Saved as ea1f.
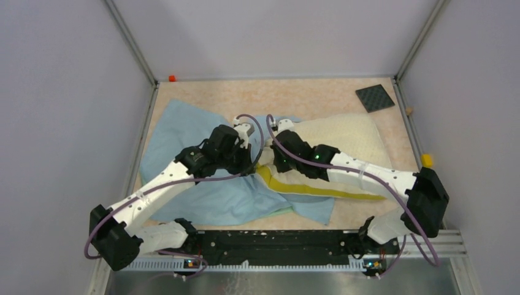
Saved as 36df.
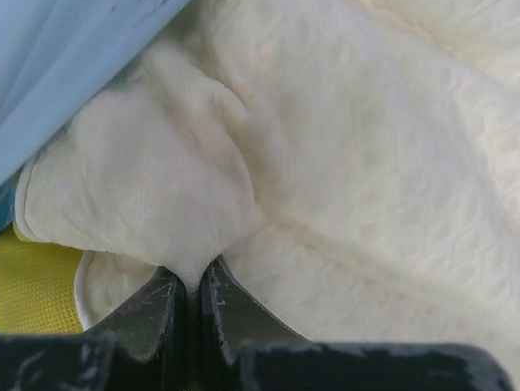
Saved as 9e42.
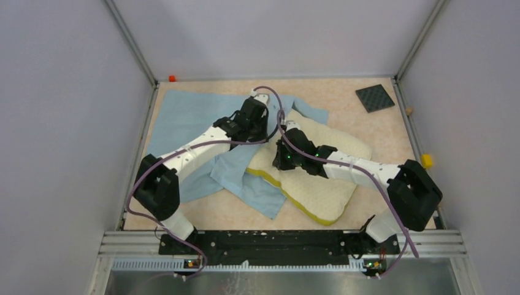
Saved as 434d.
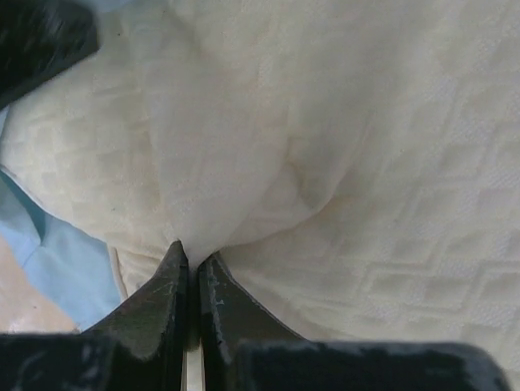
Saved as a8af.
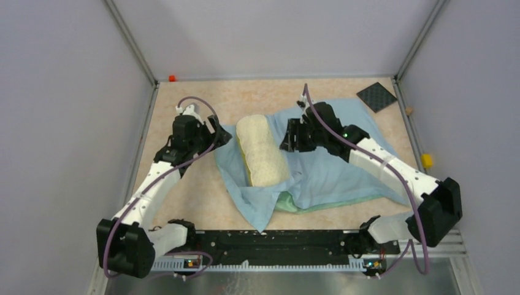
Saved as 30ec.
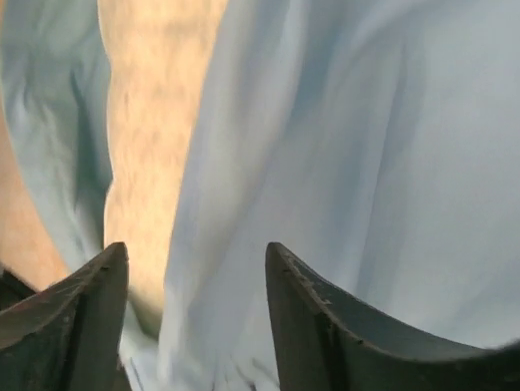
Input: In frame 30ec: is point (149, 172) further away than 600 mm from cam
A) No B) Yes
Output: A
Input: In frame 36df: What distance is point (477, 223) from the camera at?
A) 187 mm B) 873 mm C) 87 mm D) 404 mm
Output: A
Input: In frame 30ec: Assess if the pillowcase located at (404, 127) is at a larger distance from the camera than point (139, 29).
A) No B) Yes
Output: A
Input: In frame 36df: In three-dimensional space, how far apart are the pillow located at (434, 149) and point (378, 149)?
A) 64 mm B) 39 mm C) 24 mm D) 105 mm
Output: C
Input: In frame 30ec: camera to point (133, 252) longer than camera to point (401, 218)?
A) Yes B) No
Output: A
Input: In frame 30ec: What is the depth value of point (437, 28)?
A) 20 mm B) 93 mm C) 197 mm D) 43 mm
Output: C
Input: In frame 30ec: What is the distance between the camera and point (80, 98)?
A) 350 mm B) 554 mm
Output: A
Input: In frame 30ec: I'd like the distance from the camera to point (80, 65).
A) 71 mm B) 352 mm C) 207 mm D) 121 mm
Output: B
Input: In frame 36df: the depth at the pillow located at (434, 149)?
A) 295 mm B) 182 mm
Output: B
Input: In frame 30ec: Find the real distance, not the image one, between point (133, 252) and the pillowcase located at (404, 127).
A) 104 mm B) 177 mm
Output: B
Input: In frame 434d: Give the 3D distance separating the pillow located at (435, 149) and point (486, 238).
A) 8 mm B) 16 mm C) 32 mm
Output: C
